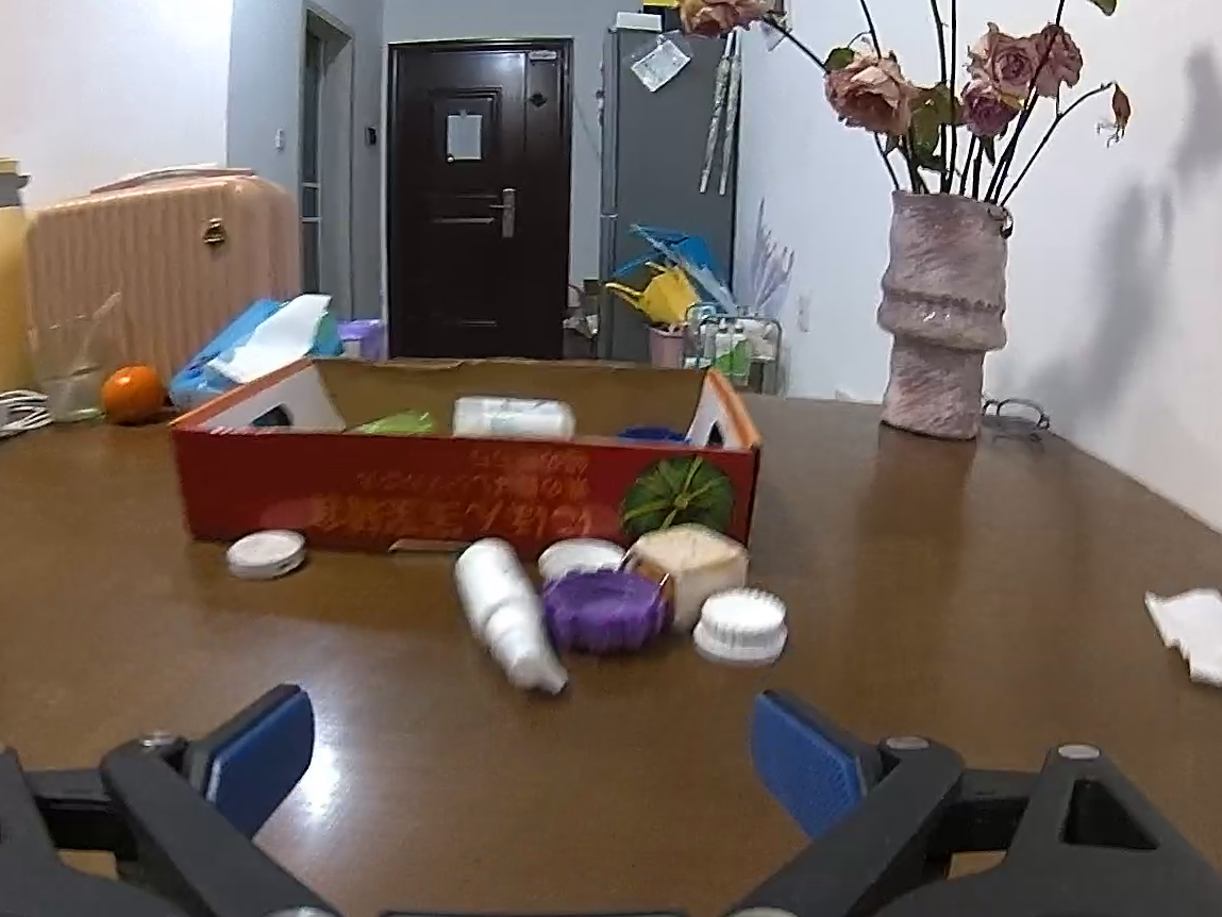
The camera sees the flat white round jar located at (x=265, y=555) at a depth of 40.9 cm.
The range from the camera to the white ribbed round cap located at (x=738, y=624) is 33.3 cm.
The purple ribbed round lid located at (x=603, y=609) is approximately 5.6 cm in width.
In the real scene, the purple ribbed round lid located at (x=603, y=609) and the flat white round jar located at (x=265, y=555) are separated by 19.0 cm, point to point.
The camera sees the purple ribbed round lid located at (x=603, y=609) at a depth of 33.6 cm.
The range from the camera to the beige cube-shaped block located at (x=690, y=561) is 35.9 cm.
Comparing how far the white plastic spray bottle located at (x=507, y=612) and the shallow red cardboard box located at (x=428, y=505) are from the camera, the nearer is the white plastic spray bottle.
